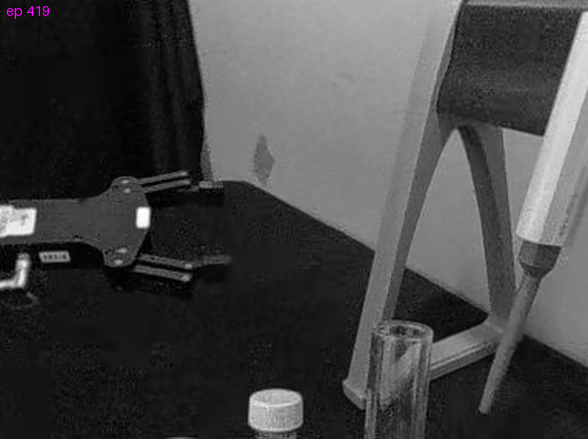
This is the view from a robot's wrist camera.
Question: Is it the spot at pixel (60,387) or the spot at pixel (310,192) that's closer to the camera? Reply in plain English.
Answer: Looking at the spot at pixel (60,387) and the spot at pixel (310,192), the camera sits closer to the spot at pixel (60,387).

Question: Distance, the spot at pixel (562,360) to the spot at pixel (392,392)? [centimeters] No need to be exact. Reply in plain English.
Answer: Measured point to point, the spot at pixel (562,360) and the spot at pixel (392,392) are 35 cm apart.

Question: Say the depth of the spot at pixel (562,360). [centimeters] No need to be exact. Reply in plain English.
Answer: The distance from the camera to the spot at pixel (562,360) is 46 cm.

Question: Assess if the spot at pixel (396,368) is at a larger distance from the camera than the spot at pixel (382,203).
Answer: No

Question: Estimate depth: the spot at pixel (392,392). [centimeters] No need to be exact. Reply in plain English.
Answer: The estimated depth of the spot at pixel (392,392) from the camera is 17 cm.

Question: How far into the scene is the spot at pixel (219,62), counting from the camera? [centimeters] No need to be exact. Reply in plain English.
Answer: The camera sees the spot at pixel (219,62) at a depth of 93 cm.

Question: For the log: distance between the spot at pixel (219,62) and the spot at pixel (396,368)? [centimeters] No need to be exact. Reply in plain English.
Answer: The real-world distance between the spot at pixel (219,62) and the spot at pixel (396,368) is approximately 82 cm.

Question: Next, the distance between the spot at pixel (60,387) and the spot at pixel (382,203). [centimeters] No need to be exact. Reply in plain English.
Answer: A string stretched from the spot at pixel (60,387) to the spot at pixel (382,203) would measure 36 cm.

